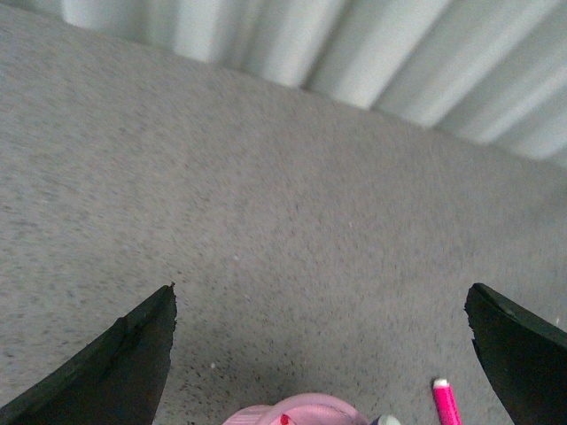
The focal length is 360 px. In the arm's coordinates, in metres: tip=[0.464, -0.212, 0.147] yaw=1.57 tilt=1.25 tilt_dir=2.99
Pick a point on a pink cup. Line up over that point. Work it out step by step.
Pink cup: pixel (304, 409)
Where the gripper would land: (172, 417)
Gap right in the picture ≈ 0.061 m
Gap up in the picture ≈ -0.004 m
Picture right, in the arm's axes = (cos(yaw), sin(yaw)) = (cos(1.57), sin(1.57)) = (0.001, 1.000)
Picture up, in the arm's axes = (-sin(yaw), cos(yaw)) = (-1.000, 0.001)
Move = gap right × picture right + gap up × picture up = 0.061 × (0.001, 1.000) + (-0.004) × (-1.000, 0.001) = (0.004, 0.061) m
Goal = tip + move = (0.464, -0.212) + (0.004, 0.061) = (0.468, -0.151) m
Distance to move = √(0.004² + 0.061²) = 0.061 m
Already lined up (within 0.02 m)? 0.061 ≥ 0.02, so no
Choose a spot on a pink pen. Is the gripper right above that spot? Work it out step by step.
Pink pen: pixel (444, 394)
Where the gripper would land: (172, 417)
Gap right in the picture ≈ 0.238 m
Gap up in the picture ≈ 0.034 m
Picture right, in the arm's axes = (cos(yaw), sin(yaw)) = (cos(1.57), sin(1.57)) = (0.001, 1.000)
Picture up, in the arm's axes = (-sin(yaw), cos(yaw)) = (-1.000, 0.001)
Move = gap right × picture right + gap up × picture up = 0.238 × (0.001, 1.000) + 0.034 × (-1.000, 0.001) = (-0.034, 0.238) m
Goal = tip + move = (0.464, -0.212) + (-0.034, 0.238) = (0.430, 0.026) m
Distance to move = √((-0.034)² + 0.238²) = 0.240 m
Lined up (within 0.02 m)? 0.240 ≥ 0.02, so no
